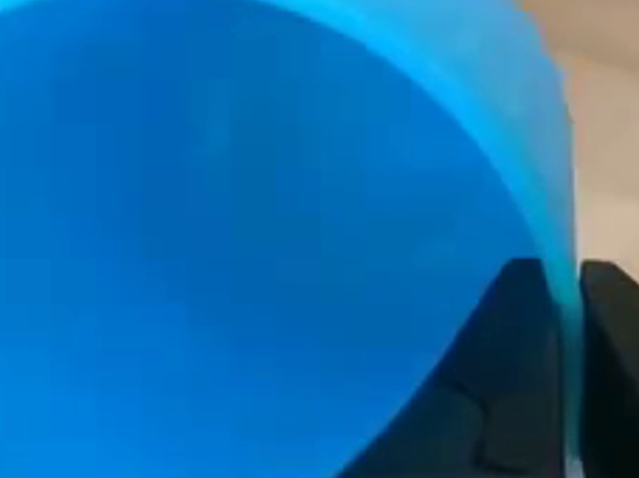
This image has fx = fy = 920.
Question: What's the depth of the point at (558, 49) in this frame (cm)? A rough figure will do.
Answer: 32 centimetres

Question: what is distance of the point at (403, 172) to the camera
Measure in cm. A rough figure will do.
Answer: 16 centimetres

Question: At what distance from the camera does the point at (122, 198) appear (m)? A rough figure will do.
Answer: 0.14 metres

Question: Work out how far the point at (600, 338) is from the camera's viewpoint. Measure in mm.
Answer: 84 millimetres

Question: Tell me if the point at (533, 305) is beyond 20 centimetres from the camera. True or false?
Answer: false

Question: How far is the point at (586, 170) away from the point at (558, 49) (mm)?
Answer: 48 millimetres

